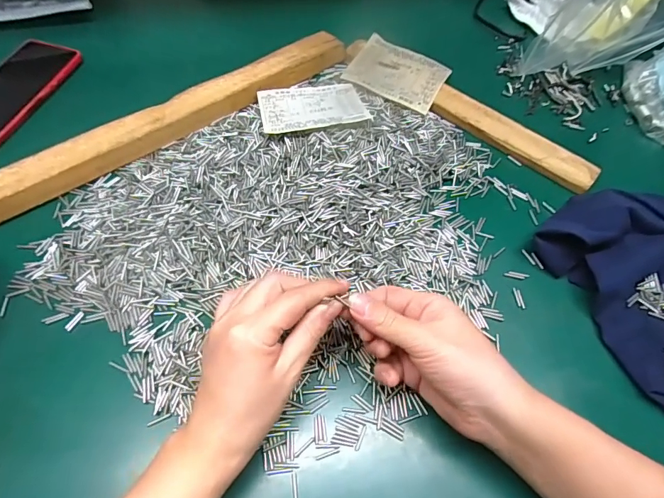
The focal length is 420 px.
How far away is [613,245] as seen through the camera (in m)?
0.36

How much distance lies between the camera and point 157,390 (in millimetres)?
313

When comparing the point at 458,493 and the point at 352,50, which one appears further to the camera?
the point at 352,50

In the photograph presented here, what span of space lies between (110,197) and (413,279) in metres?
0.30

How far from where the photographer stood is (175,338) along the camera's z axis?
0.33 meters

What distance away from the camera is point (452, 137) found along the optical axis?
0.45 metres

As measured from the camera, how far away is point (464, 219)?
40.4 centimetres

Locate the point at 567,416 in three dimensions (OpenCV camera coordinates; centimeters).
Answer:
(14.2, 10.0, 24.9)

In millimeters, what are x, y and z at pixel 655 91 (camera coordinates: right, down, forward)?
(372, -182, 479)

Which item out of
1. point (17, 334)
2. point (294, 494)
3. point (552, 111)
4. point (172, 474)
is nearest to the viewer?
point (172, 474)

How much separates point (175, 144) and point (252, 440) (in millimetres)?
318

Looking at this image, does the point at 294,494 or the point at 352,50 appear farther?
the point at 352,50

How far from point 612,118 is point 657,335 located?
272 millimetres

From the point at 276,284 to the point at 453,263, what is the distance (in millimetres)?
179

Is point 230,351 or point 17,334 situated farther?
point 17,334

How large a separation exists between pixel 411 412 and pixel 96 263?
0.29m

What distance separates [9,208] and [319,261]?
289 millimetres

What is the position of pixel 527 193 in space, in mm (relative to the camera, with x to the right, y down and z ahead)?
(197, -56, 420)

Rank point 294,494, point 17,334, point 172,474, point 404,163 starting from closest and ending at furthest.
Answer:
point 172,474 → point 294,494 → point 17,334 → point 404,163

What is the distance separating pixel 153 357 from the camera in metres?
0.33

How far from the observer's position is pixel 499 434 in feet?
0.82

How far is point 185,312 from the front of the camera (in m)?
0.35

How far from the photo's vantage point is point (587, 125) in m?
0.48
